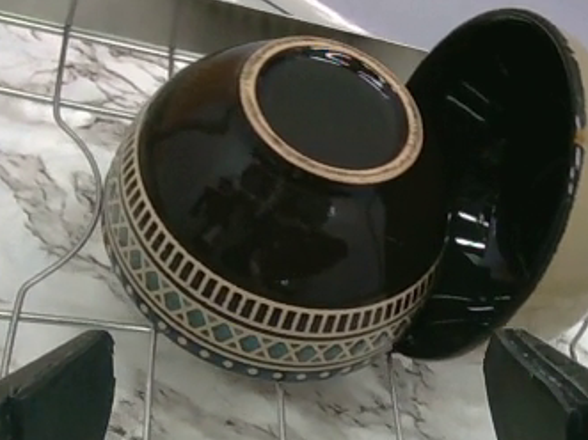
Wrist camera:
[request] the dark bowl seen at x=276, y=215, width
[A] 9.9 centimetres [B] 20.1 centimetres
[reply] [A]
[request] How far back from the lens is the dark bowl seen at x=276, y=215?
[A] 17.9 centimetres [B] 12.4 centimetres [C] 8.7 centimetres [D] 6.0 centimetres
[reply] [A]
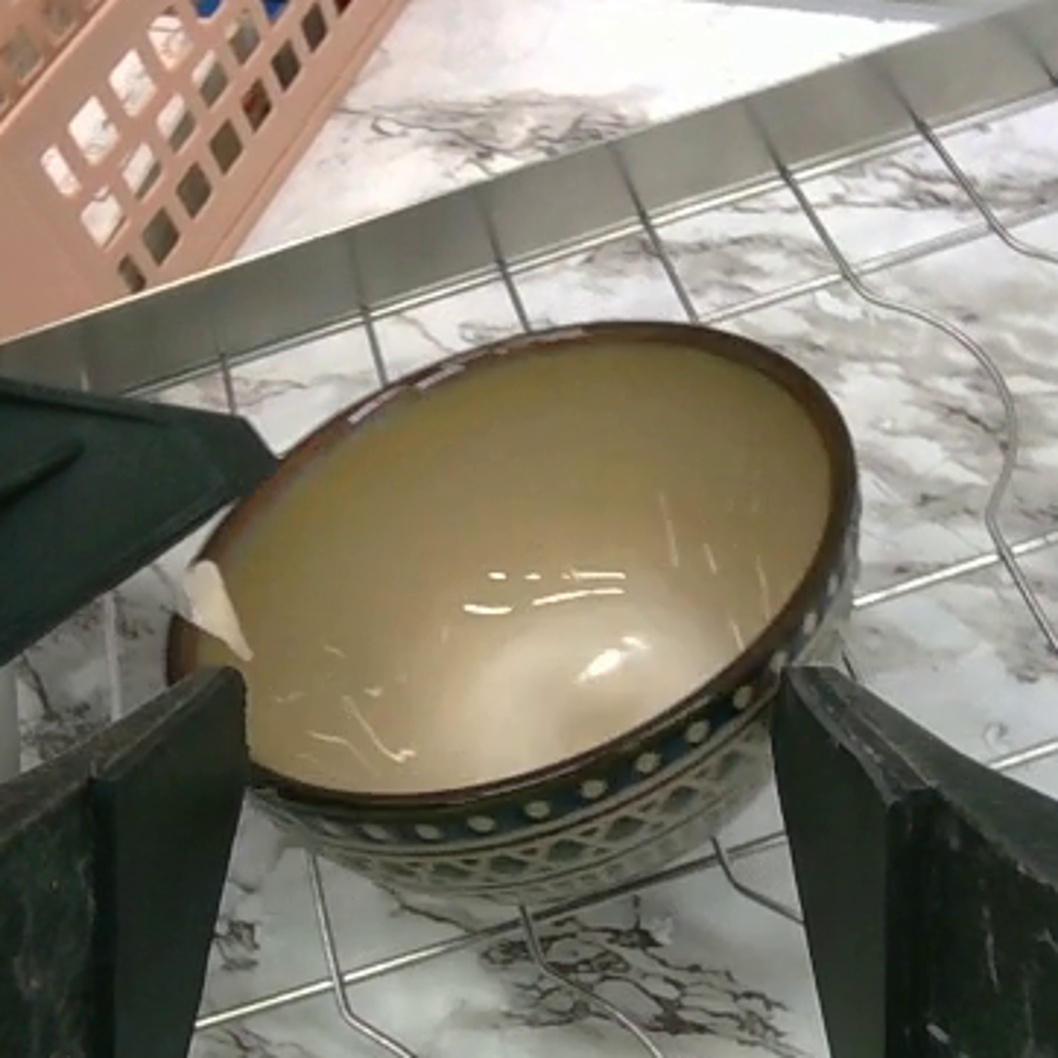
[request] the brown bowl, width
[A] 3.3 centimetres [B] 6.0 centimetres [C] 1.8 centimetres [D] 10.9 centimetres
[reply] [D]
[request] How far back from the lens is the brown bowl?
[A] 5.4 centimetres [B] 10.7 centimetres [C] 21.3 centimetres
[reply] [C]
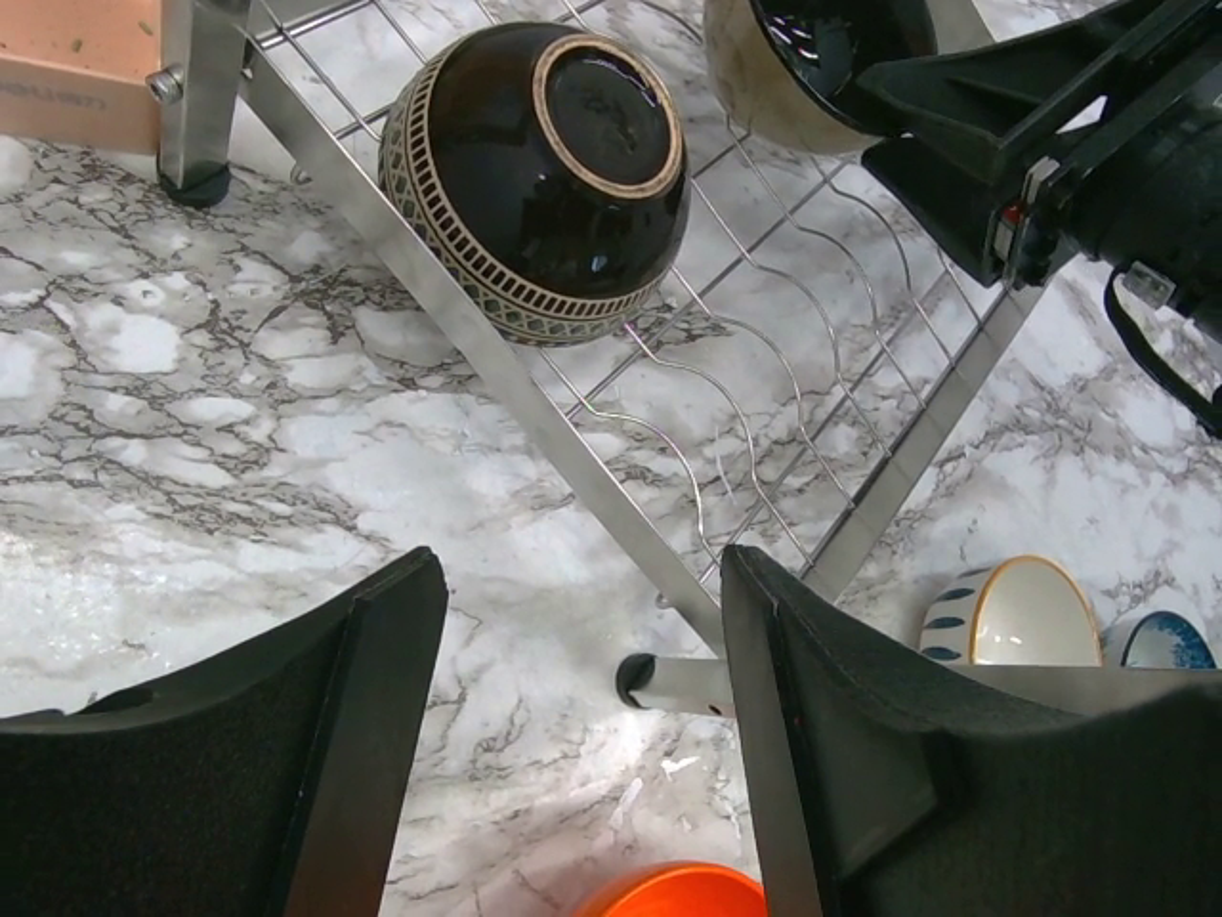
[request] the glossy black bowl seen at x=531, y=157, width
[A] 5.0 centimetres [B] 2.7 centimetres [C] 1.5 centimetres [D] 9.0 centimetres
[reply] [D]
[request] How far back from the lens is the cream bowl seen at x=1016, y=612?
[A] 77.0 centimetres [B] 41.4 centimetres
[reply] [B]
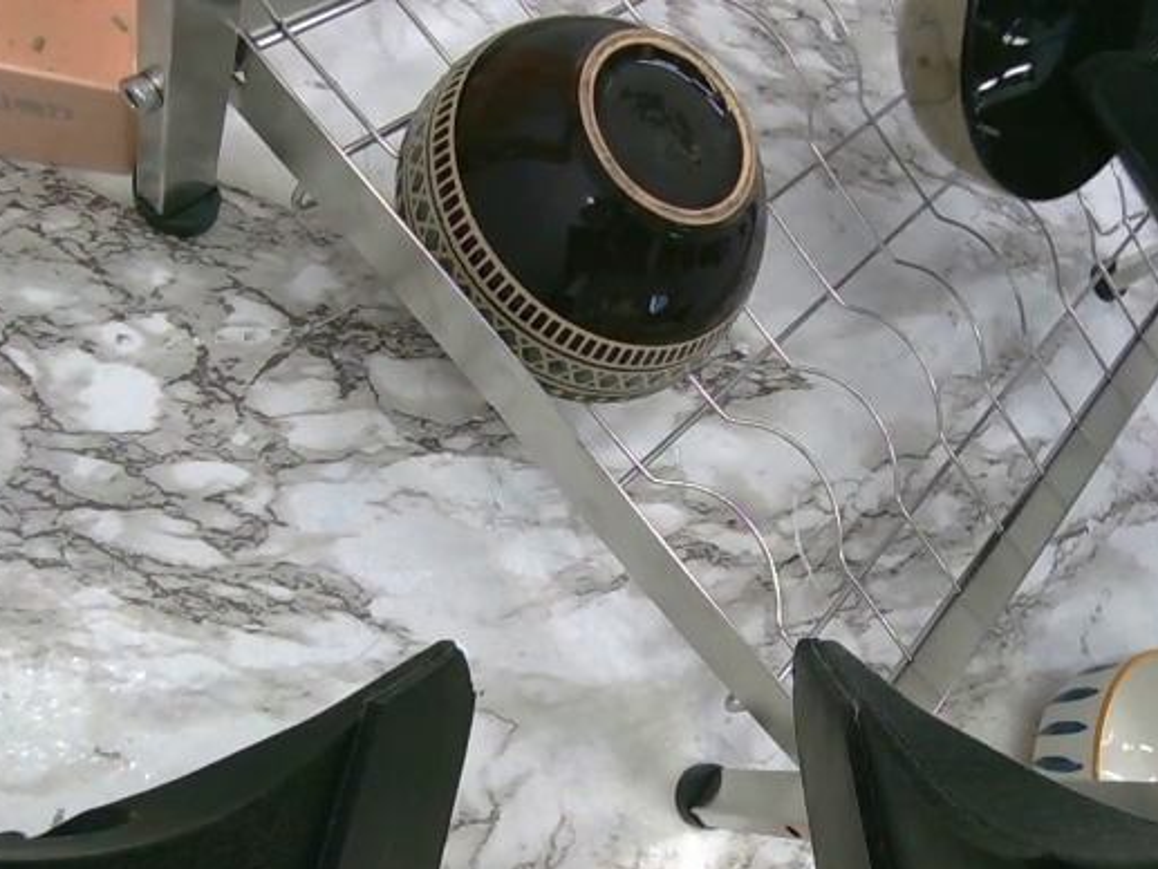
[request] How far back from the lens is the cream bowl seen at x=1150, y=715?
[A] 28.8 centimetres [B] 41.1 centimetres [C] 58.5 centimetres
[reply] [B]
